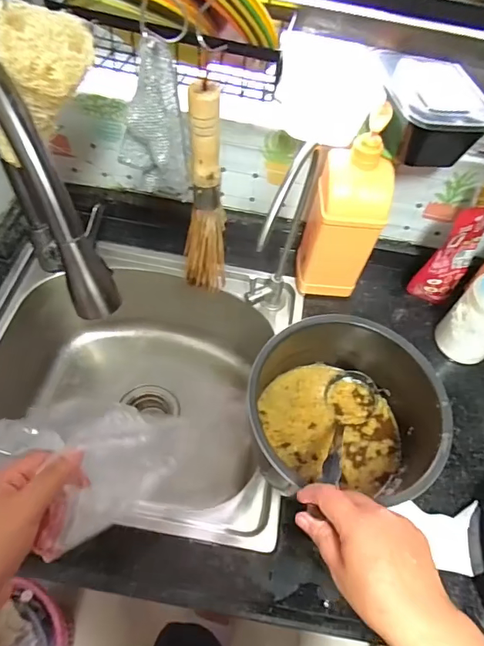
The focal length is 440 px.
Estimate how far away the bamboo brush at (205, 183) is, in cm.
46.1
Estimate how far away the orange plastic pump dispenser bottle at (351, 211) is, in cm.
59.9
